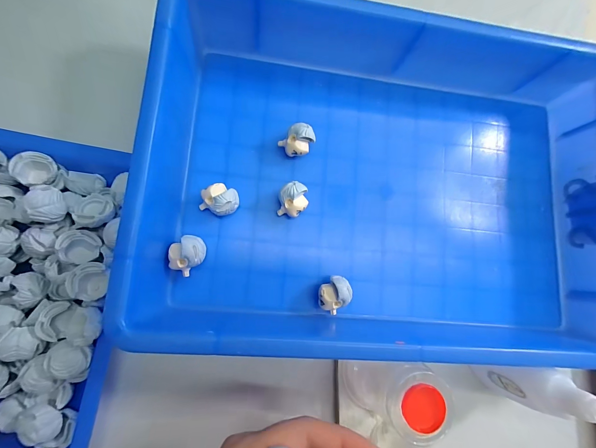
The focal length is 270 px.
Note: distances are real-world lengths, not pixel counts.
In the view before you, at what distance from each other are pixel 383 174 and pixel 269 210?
10.7cm

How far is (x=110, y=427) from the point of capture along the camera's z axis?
19.6 centimetres

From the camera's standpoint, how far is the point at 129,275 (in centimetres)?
15.5

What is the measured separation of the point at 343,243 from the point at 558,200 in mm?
213

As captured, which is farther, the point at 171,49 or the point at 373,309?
the point at 373,309

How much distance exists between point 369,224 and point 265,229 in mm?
90

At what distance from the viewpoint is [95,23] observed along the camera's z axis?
298 millimetres

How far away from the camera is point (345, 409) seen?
207 millimetres

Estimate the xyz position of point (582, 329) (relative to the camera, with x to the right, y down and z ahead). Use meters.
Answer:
(0.239, 0.089, 0.229)

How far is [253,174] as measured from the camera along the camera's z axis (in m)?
0.23

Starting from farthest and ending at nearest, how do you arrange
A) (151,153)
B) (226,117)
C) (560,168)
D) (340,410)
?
(560,168) → (226,117) → (340,410) → (151,153)

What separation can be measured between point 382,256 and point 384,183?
0.06 m

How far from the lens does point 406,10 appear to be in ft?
0.65

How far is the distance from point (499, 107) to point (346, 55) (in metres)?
0.17

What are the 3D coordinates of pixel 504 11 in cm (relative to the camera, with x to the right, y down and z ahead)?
(22.1, -22.7, 29.1)

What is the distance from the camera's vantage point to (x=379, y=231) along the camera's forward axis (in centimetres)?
23.7

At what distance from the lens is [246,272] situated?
8.64 inches

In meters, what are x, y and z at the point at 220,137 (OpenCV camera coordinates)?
(-0.066, -0.073, 0.230)

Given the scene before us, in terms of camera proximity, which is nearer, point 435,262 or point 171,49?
point 171,49

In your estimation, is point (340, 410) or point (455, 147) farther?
point (455, 147)

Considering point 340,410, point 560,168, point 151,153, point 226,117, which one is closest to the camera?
point 151,153

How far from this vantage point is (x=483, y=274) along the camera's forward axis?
24.0 centimetres

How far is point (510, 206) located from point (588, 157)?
0.07m
